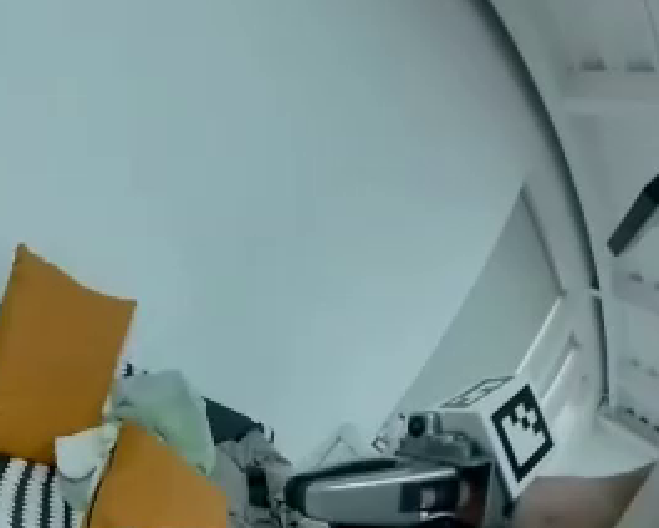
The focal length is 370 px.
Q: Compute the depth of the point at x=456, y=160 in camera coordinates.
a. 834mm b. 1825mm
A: b
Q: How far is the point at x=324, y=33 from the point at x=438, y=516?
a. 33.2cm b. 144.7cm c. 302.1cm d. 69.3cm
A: b
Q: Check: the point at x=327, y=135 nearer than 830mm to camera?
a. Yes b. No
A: b
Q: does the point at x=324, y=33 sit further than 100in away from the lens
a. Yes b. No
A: b
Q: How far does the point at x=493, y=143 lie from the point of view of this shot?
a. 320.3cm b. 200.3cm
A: b
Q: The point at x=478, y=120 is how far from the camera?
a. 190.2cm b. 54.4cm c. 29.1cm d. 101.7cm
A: a
